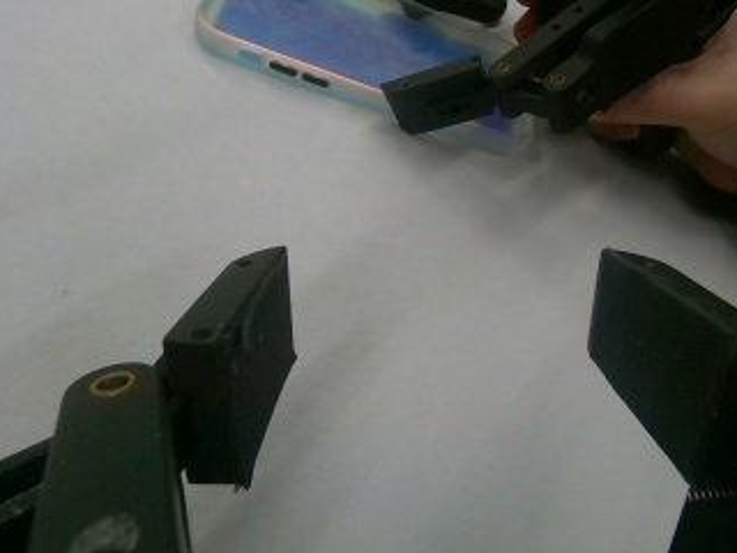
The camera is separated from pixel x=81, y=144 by 16.4cm.
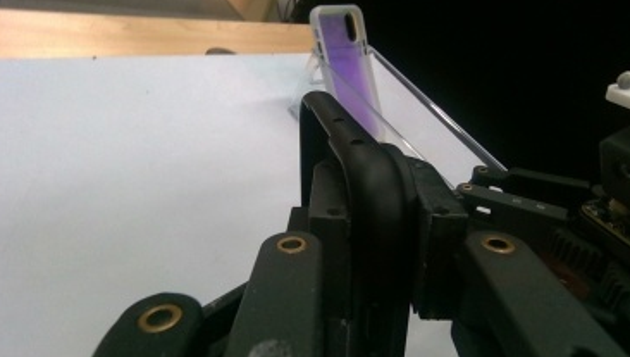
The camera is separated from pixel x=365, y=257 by 8.7cm.
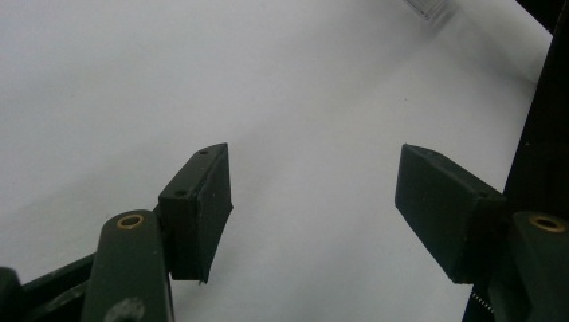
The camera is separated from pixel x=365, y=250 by 17.7cm.
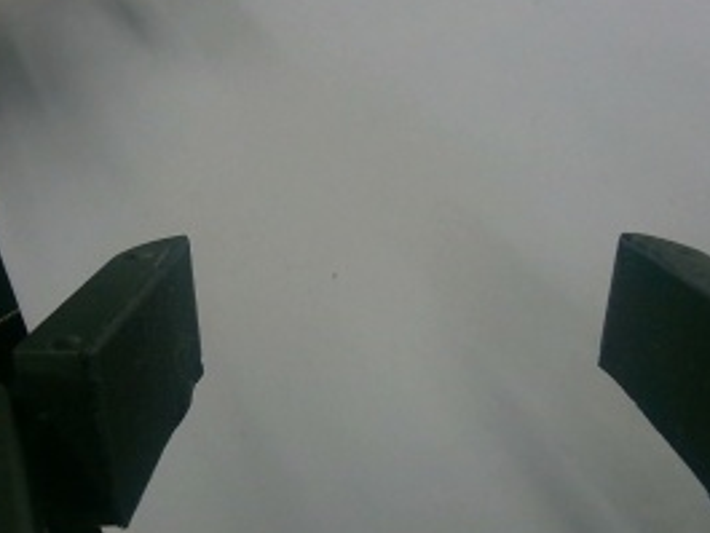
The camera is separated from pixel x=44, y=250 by 26.4cm.
